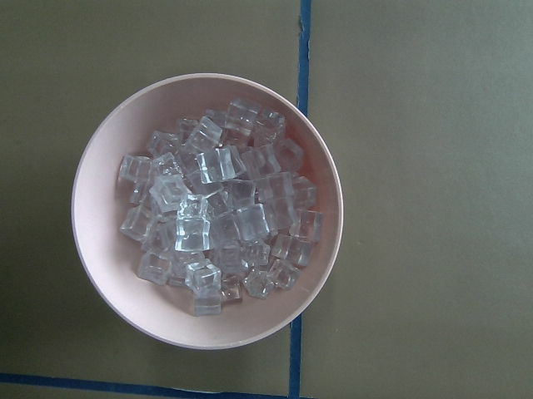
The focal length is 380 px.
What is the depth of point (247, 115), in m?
0.31
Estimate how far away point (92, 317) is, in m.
0.39
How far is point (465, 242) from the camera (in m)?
0.36
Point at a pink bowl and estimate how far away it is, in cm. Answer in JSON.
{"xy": [156, 309], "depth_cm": 31.3}
